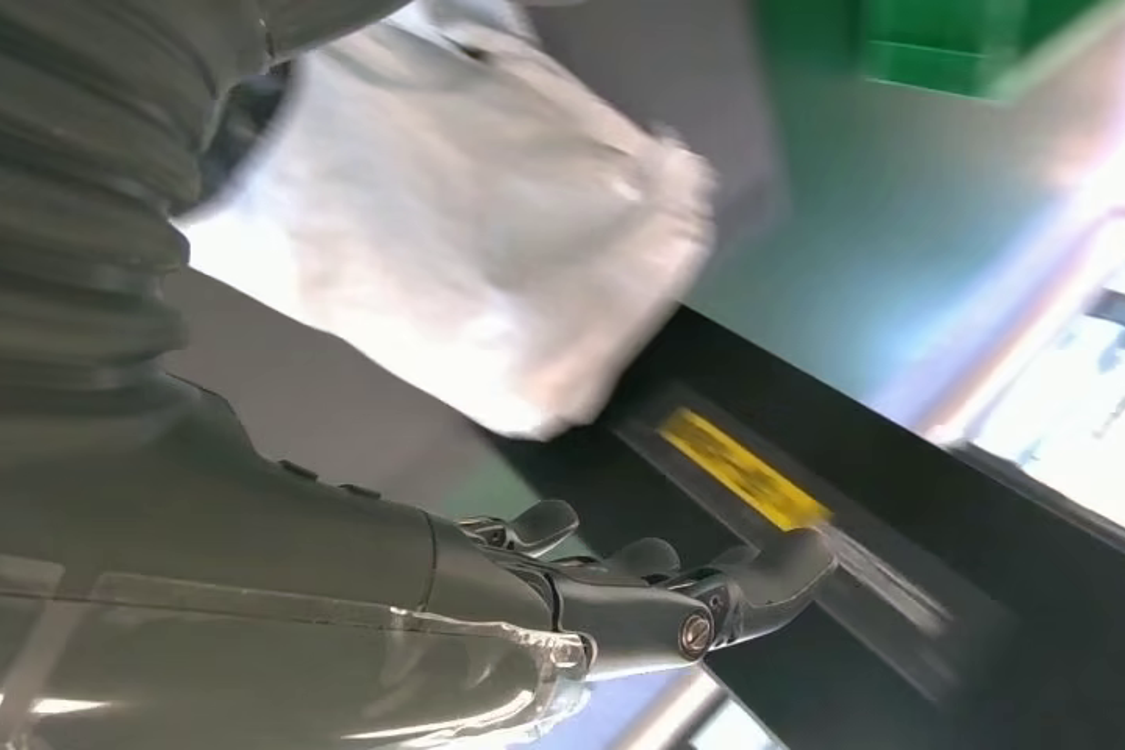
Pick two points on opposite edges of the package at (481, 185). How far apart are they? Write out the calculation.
True size ≈ 15.0 cm
Edge pixels: (367, 355), (561, 67)
Size in the image = √((561 − 367)² + (355 − 67)²) = 347 px
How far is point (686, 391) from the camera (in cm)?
36.8
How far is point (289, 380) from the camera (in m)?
0.328
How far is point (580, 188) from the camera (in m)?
0.277
